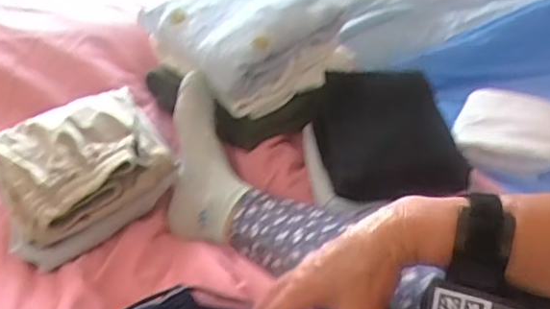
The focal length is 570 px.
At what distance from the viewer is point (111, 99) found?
2.602 feet

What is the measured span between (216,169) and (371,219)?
31.3 cm

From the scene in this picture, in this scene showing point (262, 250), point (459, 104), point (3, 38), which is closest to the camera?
point (262, 250)

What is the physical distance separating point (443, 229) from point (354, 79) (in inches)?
13.09

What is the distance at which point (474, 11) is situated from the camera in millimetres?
967

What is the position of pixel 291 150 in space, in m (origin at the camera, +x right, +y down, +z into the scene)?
(0.023, -0.006, 0.766)

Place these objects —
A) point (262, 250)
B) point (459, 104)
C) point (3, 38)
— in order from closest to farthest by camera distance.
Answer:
point (262, 250)
point (459, 104)
point (3, 38)

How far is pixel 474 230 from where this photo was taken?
378 millimetres

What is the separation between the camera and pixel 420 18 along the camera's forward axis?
0.939 metres

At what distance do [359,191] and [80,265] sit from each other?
1.076 feet

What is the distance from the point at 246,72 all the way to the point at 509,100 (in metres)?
0.381

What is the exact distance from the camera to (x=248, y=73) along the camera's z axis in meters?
0.724

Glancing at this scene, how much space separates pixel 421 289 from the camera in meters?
0.462

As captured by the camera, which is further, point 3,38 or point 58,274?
point 3,38

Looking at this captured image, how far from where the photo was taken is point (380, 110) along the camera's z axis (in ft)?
2.197

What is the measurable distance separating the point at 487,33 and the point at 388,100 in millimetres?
321

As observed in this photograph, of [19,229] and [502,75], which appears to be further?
[502,75]

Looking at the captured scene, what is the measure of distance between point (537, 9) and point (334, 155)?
1.659 ft

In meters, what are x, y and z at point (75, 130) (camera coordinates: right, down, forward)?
(-0.250, -0.031, 0.712)

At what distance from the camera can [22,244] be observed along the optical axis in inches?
25.71

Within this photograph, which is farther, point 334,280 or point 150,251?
point 150,251

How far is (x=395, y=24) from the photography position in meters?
0.900

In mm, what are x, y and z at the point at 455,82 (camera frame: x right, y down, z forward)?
(273, -110, 866)
